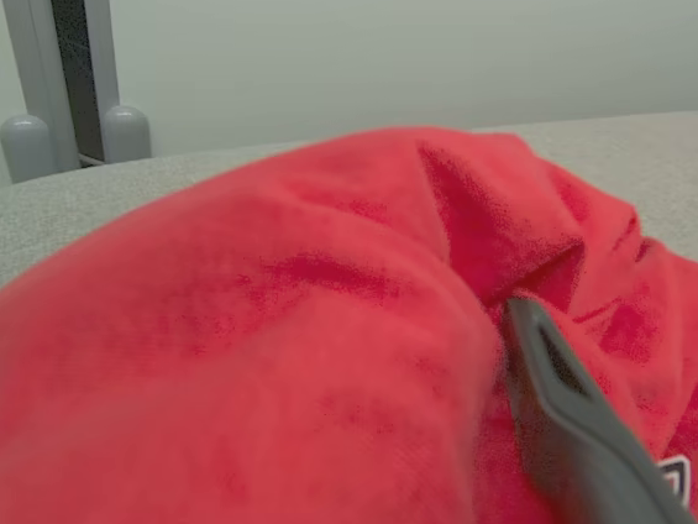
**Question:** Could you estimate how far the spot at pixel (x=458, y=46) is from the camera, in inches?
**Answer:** roughly 25.9 in

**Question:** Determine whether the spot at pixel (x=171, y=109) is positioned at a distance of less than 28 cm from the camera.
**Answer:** no

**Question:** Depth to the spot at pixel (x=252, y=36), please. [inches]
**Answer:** roughly 21.9 in

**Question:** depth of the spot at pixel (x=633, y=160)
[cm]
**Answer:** roughly 36.9 cm

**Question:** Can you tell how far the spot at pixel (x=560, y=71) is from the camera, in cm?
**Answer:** roughly 74.9 cm

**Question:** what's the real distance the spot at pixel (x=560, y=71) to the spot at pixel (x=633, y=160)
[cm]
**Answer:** roughly 42.8 cm

